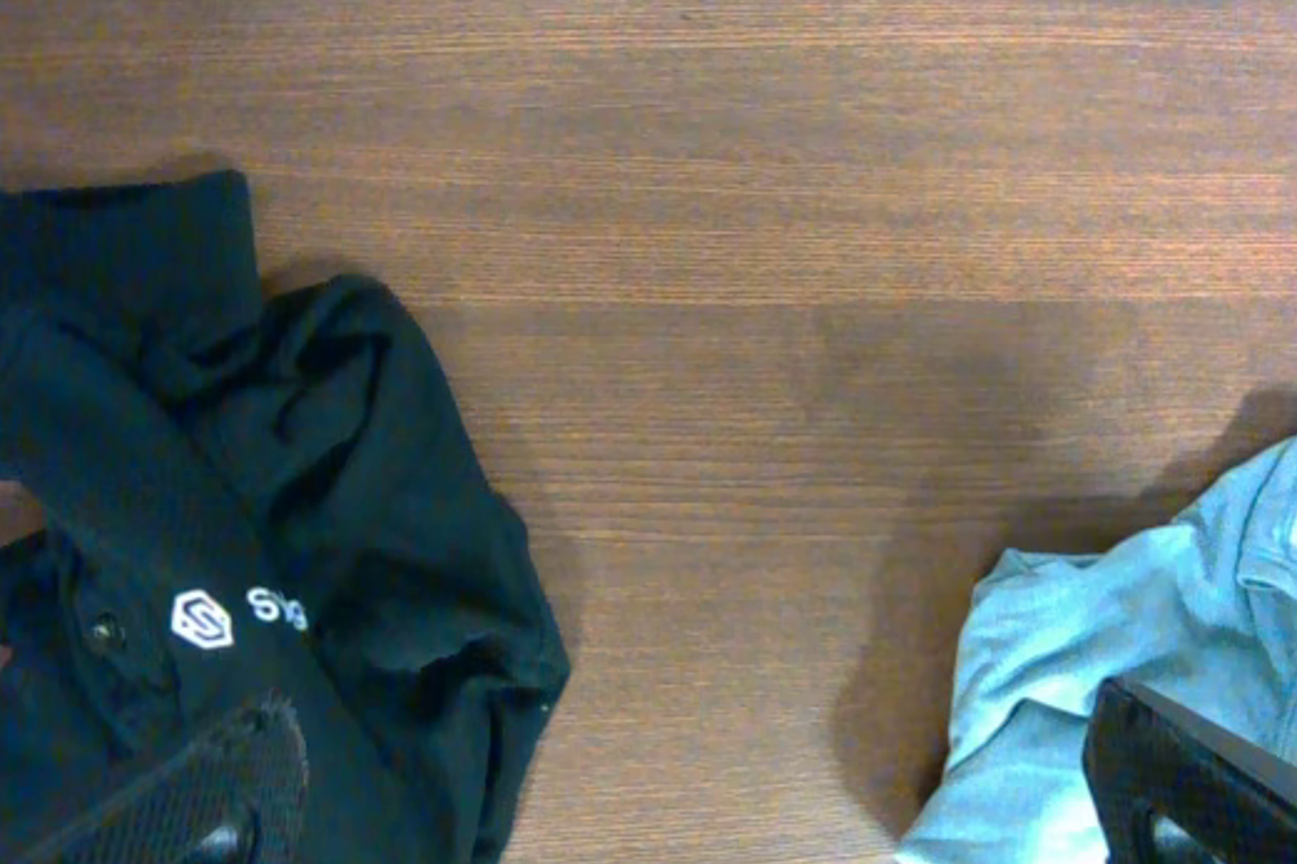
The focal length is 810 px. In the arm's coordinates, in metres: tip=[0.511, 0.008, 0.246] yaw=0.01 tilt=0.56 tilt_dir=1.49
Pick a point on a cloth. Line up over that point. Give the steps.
Cloth: at (1260, 608)
Spot straight below the gripper: (663, 578)
Gap right in the picture ≈ 0.240 m
Gap up in the picture ≈ -0.009 m
Picture right, in the arm's axes = (cos(yaw), sin(yaw)) = (cos(0.01), sin(0.01)) = (1.000, 0.010)
Picture up, in the arm's axes = (-sin(yaw), cos(yaw)) = (-0.010, 1.000)
Move = gap right * picture right + gap up * picture up = 0.240 * (1.000, 0.010) + (-0.009) * (-0.010, 1.000) = (0.240, -0.007) m
Goal = tip + move = (0.511, 0.008) + (0.240, -0.007) = (0.751, 0.001) m
Distance to move = sqrt(0.240^2 + (-0.007)^2) = 0.240 m
Lined up before moving (within 0.02 m)? 0.240 >= 0.02, so no
